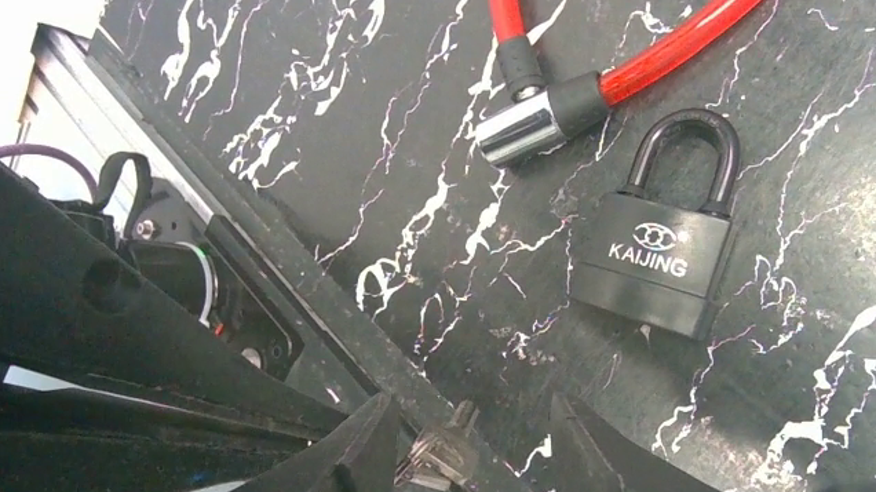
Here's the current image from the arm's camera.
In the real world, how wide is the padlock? Approx. 2.0 inches.
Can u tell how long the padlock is Approx. 3.4 inches.
